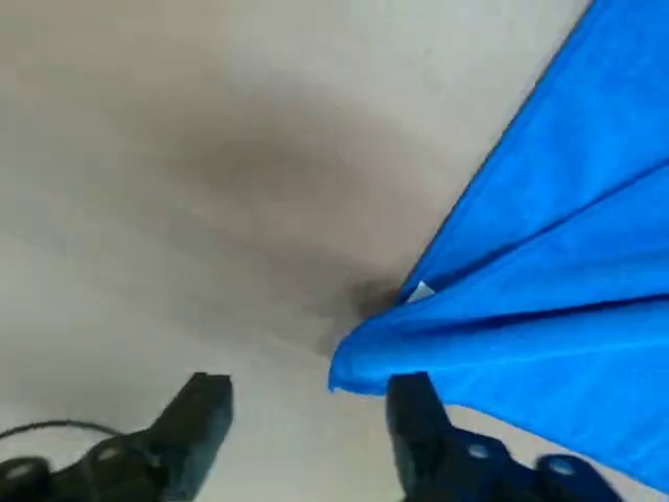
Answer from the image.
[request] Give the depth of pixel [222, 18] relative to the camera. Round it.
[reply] 0.18 m.
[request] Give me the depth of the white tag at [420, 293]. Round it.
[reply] About 0.23 m from the camera.
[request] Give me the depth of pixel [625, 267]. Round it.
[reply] About 0.21 m from the camera.
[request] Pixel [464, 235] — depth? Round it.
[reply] Pixel [464, 235] sits about 0.21 m away.
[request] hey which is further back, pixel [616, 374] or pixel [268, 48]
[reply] Pixel [616, 374], by depth.
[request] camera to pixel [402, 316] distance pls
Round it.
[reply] The camera is 0.23 m from pixel [402, 316].
